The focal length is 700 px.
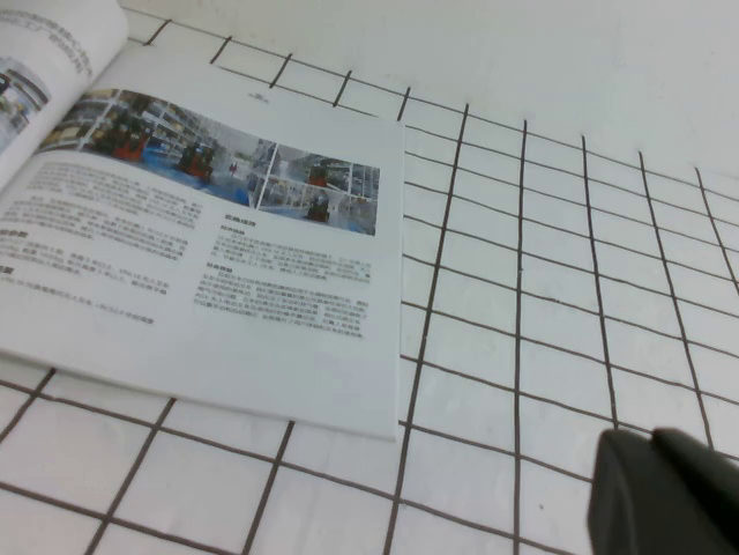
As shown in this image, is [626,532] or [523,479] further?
[523,479]

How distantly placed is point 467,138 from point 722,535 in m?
0.46

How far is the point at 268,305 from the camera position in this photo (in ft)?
1.10

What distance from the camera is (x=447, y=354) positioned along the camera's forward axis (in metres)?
0.34

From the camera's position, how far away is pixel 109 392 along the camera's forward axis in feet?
0.92

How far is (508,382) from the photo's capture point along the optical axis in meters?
0.34

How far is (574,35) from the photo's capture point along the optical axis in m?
0.51

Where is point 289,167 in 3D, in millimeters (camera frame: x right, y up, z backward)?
(-48, 78, -433)

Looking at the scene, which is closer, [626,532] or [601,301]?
[626,532]

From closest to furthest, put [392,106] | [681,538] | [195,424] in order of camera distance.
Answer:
[681,538] → [195,424] → [392,106]

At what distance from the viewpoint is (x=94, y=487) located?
0.25 meters

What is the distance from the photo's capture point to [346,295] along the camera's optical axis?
35.5cm

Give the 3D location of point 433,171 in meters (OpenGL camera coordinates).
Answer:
(0.045, 0.082, -0.476)

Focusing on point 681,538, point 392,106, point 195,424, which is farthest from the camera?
point 392,106

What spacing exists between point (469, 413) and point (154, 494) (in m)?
0.14

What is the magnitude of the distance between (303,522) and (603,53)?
16.44 inches

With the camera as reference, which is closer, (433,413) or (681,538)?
(681,538)

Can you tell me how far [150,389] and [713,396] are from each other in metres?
0.28

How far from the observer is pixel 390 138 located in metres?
0.49

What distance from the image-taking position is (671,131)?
1.804 feet

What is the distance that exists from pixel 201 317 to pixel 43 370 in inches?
2.73

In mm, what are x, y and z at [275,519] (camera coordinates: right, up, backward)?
(-33, -83, -256)

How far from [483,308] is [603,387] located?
7.3 centimetres
